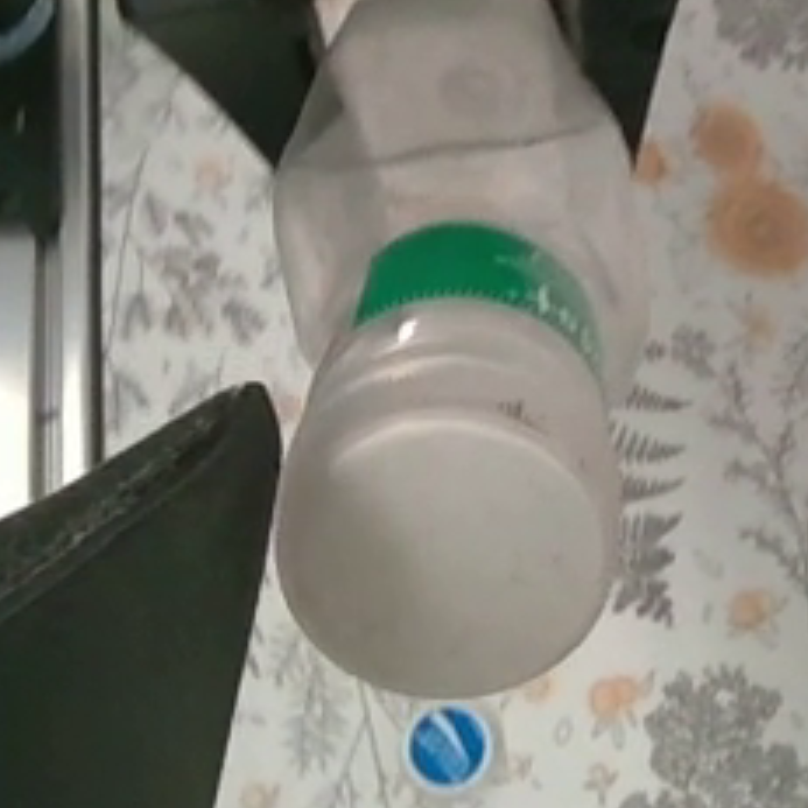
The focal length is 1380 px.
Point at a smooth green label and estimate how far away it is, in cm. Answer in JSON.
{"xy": [459, 257], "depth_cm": 18.7}
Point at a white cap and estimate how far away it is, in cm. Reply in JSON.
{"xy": [442, 536], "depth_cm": 15.5}
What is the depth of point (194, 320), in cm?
49.9
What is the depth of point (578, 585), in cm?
15.8
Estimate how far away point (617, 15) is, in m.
0.24
